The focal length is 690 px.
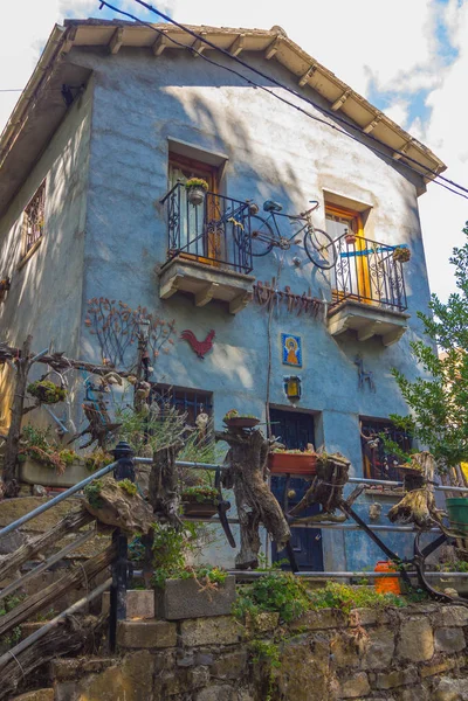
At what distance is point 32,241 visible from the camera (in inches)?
450

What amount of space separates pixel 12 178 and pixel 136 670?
10.2 m

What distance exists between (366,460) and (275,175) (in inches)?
182

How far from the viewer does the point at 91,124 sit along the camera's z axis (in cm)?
932

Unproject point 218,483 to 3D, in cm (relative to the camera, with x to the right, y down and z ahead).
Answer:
(-12, 101, 521)

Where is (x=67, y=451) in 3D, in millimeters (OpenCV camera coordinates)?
(-1497, 909, 6184)

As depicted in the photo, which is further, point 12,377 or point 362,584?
point 12,377

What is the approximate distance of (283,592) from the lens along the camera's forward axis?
470cm

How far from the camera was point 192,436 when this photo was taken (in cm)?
745

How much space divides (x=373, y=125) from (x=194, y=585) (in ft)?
32.4

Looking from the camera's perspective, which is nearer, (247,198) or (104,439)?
(104,439)

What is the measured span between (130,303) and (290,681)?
527 cm

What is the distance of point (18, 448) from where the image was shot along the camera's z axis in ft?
19.6

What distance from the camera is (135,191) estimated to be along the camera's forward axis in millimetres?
9242

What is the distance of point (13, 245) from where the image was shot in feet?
40.5

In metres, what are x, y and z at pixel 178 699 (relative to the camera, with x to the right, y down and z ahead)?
(-0.33, 2.07, 4.07)

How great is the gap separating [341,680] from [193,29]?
8872mm

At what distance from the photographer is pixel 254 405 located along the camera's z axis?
9102 mm

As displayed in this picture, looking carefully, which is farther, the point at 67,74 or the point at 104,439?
the point at 67,74

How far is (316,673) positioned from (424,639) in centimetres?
114

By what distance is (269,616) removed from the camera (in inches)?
180

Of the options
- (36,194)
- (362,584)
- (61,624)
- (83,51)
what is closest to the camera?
(61,624)

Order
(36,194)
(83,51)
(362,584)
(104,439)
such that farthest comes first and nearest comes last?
1. (36,194)
2. (83,51)
3. (104,439)
4. (362,584)
